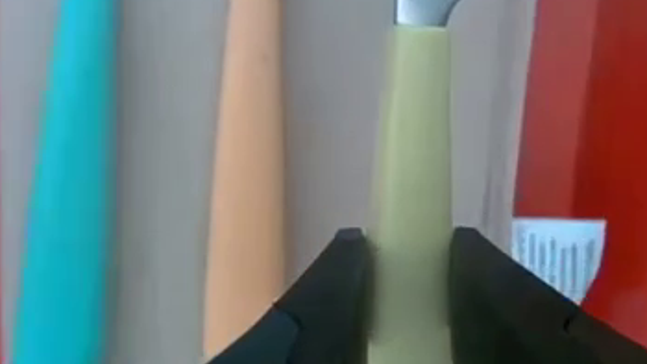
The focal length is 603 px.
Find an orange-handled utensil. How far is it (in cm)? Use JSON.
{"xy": [241, 138], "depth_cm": 13.6}
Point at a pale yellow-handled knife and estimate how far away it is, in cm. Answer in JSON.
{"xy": [421, 48], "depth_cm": 10.8}
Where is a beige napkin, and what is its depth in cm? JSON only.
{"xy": [324, 65], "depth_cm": 13.9}
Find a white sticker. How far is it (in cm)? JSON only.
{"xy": [559, 259], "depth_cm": 14.8}
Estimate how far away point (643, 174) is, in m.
0.14
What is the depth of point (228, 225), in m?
0.14
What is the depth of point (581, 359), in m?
0.06
